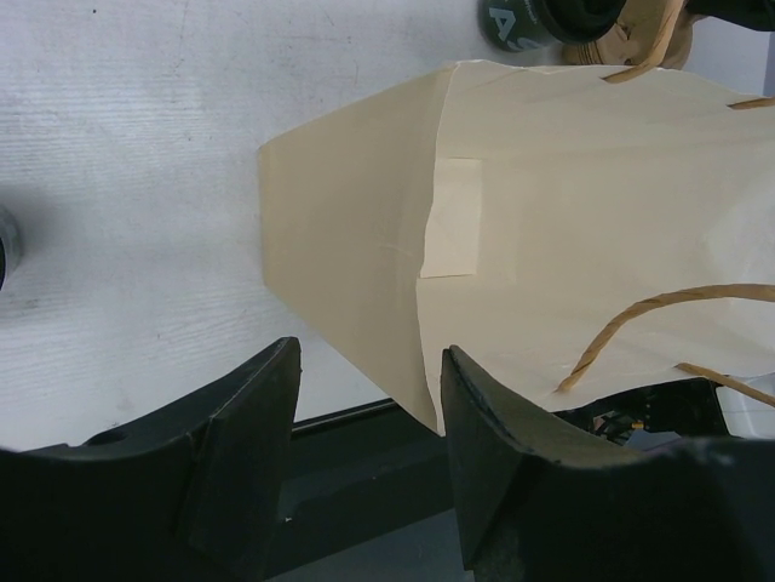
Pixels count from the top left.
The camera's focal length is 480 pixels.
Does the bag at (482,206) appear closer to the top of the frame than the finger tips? Yes
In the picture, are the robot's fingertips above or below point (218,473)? Above
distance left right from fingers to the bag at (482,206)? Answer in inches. Right: 3.6 inches
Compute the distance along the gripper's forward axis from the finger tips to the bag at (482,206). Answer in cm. 26.0 centimeters
